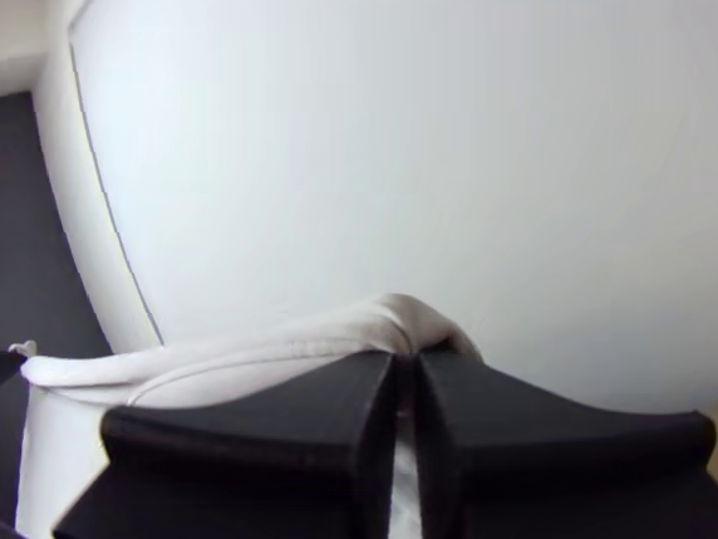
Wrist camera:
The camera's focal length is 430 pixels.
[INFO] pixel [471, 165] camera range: 56 cm
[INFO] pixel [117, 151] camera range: 105 cm
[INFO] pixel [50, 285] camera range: 152 cm
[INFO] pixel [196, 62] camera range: 76 cm
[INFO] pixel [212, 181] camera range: 85 cm
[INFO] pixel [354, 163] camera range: 66 cm
